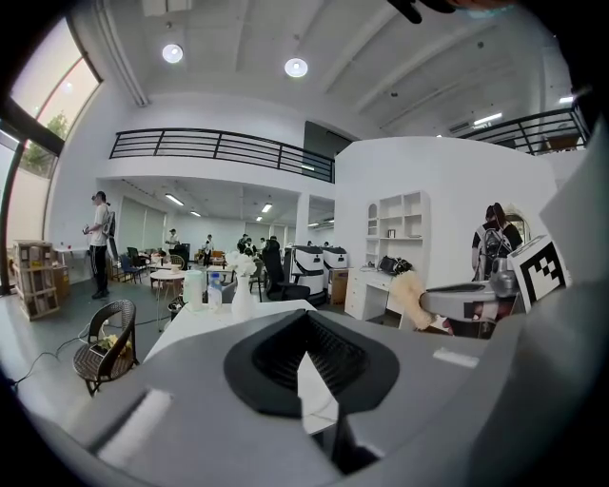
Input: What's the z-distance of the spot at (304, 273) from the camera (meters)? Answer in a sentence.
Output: The distance between the lens and the spot at (304, 273) is 2.43 m.
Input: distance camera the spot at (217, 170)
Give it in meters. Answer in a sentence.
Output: From where the picture was taken, the spot at (217, 170) is about 2.72 m away.
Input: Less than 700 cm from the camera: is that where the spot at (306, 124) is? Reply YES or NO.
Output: YES.
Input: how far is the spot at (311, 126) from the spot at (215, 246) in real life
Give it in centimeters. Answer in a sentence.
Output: distance from the spot at (215, 246) to the spot at (311, 126) is roughly 642 cm
